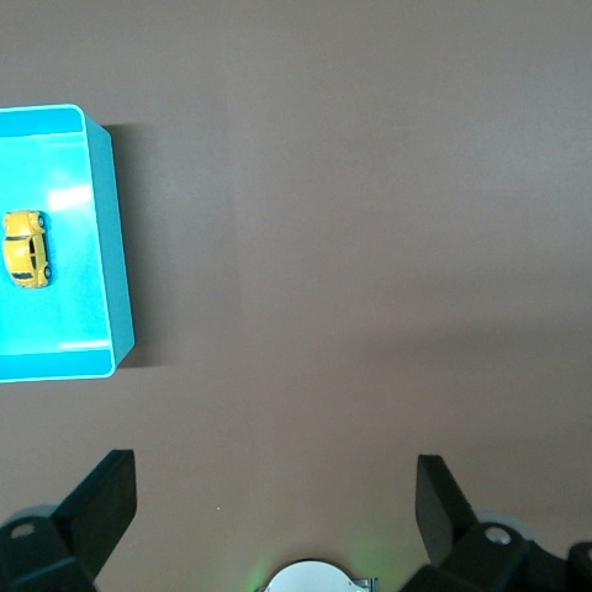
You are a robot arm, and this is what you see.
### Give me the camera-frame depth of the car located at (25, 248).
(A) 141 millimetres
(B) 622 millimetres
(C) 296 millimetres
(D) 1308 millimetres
B

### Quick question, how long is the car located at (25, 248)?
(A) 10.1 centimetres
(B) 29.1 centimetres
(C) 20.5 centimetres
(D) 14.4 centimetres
A

